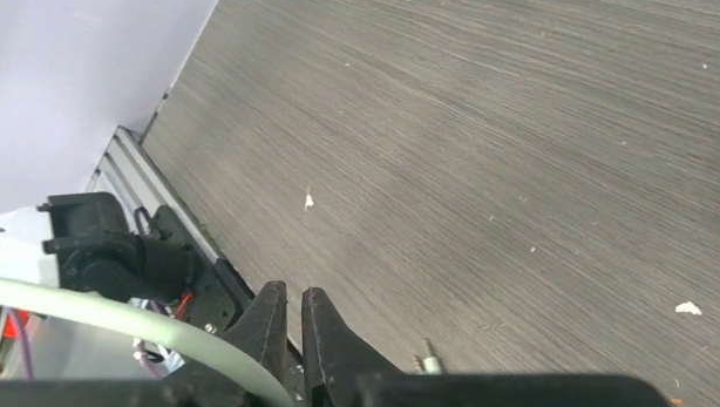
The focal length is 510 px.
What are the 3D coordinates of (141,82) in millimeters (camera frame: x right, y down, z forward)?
(-315, -174, 709)

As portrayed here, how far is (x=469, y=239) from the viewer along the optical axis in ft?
1.146

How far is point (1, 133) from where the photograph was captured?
0.620 m

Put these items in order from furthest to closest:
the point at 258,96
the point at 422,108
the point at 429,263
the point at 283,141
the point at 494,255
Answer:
1. the point at 258,96
2. the point at 283,141
3. the point at 422,108
4. the point at 429,263
5. the point at 494,255

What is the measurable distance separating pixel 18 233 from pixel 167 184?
23.1cm

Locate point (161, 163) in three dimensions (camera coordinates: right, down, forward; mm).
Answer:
(-250, -51, 617)

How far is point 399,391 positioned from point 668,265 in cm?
29.3

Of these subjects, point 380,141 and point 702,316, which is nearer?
point 702,316

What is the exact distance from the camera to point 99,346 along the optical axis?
0.593m

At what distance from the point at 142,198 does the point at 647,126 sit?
1.768 feet

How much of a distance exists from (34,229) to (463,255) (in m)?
0.334

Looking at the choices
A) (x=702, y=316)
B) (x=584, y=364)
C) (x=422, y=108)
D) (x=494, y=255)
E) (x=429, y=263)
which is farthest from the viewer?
(x=422, y=108)

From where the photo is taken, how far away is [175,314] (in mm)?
505

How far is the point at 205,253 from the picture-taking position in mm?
514

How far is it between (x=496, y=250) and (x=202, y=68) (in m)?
0.442

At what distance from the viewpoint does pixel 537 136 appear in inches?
13.48

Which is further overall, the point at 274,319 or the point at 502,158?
the point at 502,158

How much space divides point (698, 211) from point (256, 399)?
0.283 meters

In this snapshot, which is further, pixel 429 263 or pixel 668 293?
pixel 429 263

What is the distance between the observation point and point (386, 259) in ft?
1.259

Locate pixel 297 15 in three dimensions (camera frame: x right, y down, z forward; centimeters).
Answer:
(-6.5, -19.2, 52.7)

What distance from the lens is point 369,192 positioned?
1.345 feet

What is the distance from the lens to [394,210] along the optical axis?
0.392 metres
